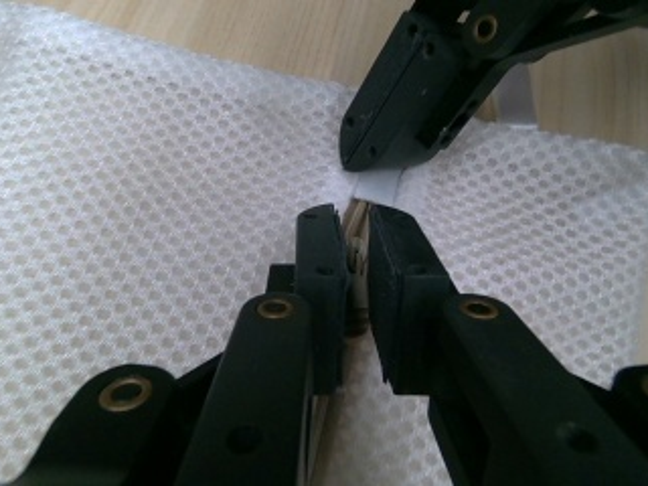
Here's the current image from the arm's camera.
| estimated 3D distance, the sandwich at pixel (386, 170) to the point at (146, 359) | sandwich not found |
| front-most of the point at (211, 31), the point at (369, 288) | the point at (369, 288) |
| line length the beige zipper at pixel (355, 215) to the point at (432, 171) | 29 mm |
